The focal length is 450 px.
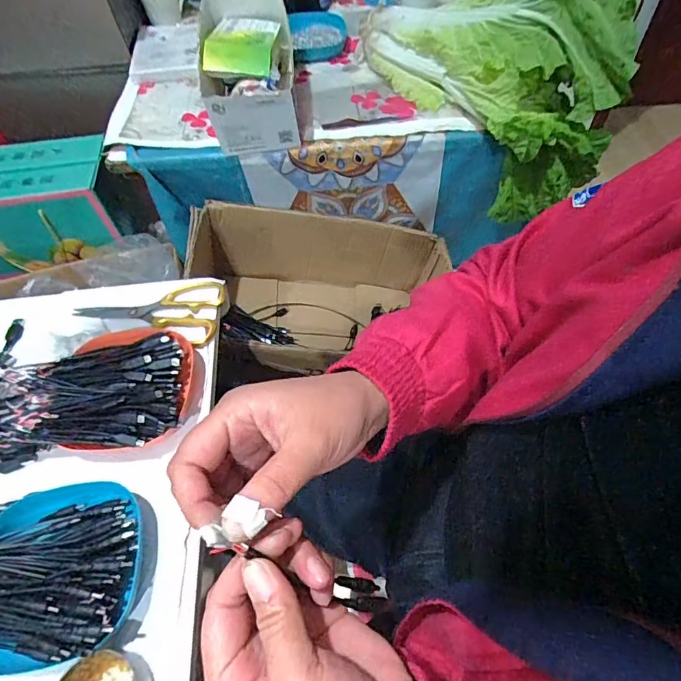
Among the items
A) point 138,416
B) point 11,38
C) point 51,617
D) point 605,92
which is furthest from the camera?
point 11,38

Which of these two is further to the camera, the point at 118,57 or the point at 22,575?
the point at 118,57

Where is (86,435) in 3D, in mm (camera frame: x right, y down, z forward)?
(-237, 89, 438)

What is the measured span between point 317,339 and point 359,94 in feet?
1.396

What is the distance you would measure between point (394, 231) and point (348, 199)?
102 millimetres

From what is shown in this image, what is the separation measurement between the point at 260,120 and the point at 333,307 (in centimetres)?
37.1

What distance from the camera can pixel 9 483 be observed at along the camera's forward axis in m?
0.457

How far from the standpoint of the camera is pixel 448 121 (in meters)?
0.717

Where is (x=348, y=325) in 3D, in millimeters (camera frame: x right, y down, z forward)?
(17, -30, 900)

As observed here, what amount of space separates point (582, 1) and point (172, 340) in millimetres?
688

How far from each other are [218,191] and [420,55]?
0.385 metres

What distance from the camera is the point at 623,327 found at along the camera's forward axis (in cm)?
20.4

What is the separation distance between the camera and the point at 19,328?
0.559m

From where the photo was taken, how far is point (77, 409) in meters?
0.444

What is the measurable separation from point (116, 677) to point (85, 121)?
937 mm

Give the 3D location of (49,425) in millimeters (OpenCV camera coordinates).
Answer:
(-274, 81, 444)

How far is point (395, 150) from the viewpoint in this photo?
71.2 cm

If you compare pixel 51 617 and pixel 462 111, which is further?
pixel 462 111

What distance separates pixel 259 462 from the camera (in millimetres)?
265

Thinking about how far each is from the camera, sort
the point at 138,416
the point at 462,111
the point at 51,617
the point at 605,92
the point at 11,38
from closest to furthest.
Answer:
the point at 51,617 → the point at 138,416 → the point at 605,92 → the point at 462,111 → the point at 11,38

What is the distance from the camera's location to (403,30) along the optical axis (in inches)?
28.62

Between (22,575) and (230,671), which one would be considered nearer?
(230,671)

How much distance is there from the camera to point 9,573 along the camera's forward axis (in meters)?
0.373
